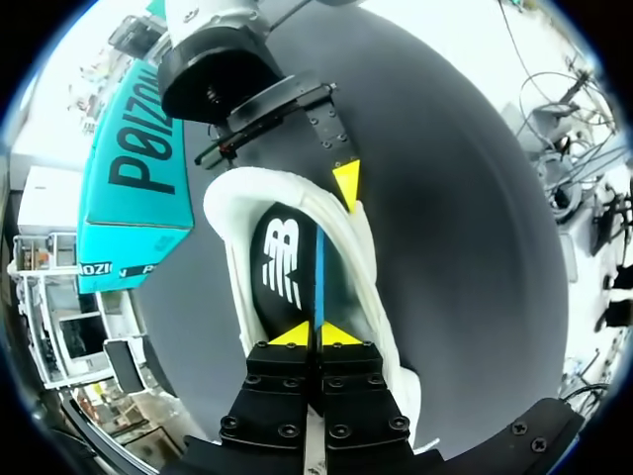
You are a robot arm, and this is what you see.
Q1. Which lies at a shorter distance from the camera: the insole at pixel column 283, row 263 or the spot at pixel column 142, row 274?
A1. the insole at pixel column 283, row 263

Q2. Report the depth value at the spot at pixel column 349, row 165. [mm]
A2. ~134 mm

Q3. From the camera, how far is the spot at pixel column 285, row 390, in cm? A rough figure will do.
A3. ~6 cm

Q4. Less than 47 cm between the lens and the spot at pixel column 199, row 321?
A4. yes

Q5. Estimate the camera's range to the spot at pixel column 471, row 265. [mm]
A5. ~143 mm

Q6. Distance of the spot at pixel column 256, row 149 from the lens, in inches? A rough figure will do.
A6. ~9 in

